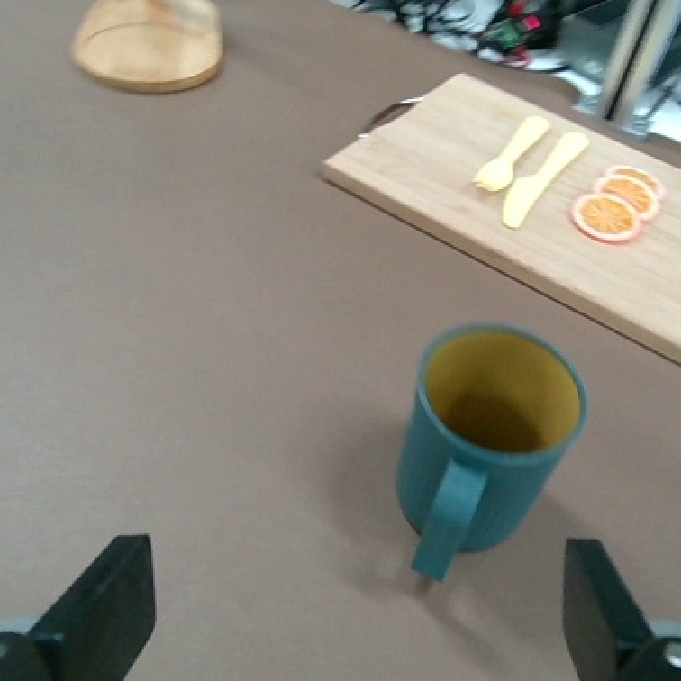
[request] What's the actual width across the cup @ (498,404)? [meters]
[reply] 0.075 m
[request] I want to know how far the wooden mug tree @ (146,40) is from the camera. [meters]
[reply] 0.701 m
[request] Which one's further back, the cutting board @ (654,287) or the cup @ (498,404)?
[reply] the cutting board
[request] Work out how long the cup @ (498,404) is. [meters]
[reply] 0.118 m
